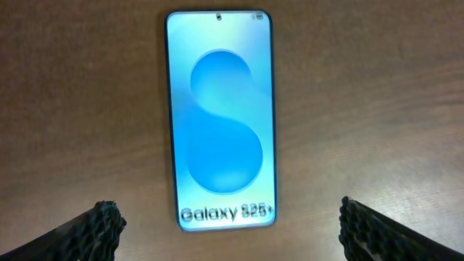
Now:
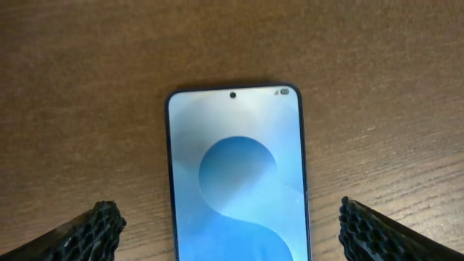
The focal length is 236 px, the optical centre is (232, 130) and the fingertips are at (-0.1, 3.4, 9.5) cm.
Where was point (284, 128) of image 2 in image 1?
[258, 46]
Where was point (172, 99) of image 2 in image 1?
[170, 18]
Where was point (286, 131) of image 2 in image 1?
[259, 48]
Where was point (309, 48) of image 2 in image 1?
out of view
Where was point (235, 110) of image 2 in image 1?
[220, 29]
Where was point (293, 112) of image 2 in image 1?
[266, 33]
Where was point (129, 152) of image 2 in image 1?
[134, 63]
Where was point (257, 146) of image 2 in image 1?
[236, 58]
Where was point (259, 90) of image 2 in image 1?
[240, 14]
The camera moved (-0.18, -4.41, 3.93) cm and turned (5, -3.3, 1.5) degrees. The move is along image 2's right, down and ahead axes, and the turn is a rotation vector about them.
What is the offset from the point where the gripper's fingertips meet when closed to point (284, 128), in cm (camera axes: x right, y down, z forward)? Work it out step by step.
Same point in image 1: (258, 46)
Lens distortion: small
With the camera's turn undone = (258, 46) rotated by (-5, 3.3, -1.5) degrees = (269, 67)
Parallax in y = 67 - 128 = -61 px
Pixels from centre = 67 - 130 = -63 px
Depth = (focal length * move down - pixels from centre * move ahead) / parallax = (236 * (-4.41) - (-63) * 3.93) / (-61) = (-1040.76 - (-247.59)) / (-61) = -793.17 / (-61) = 13.0 cm
Right of the camera = (x - centre x) * depth / focal length = (284 - 232) * 13.0 / 236 = 2.9 cm
Down from the camera = (y - centre y) * depth / focal length = (128 - 130) * 13.0 / 236 = -0.1 cm
Offset = (right, down, depth) - fingertips = (2.9, -0.1, 13.0) - (-0.1, 3.4, 9.5) = (3.0, -3.5, 3.5) cm
If I closed now, would that point be between the fingertips? no
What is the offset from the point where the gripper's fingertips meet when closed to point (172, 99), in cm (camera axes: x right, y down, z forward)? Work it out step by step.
Same point in image 1: (170, 18)
Lens distortion: small
With the camera's turn undone = (170, 18) rotated by (-5, 3.3, -1.5) degrees = (184, 45)
Parallax in y = 45 - 99 = -54 px
Pixels from centre = 45 - 130 = -85 px
Depth = (focal length * move down - pixels from centre * move ahead) / parallax = (236 * (-4.41) - (-85) * 3.93) / (-54) = (-1040.76 - (-334.05)) / (-54) = -706.71 / (-54) = 13.1 cm
Right of the camera = (x - centre x) * depth / focal length = (172 - 232) * 13.1 / 236 = -3.3 cm
Down from the camera = (y - centre y) * depth / focal length = (99 - 130) * 13.1 / 236 = -1.7 cm
Offset = (right, down, depth) - fingertips = (-3.3, -1.7, 13.1) - (-0.1, 3.4, 9.5) = (-3.2, -5.1, 3.6) cm
If I closed now, would that point be between the fingertips? no
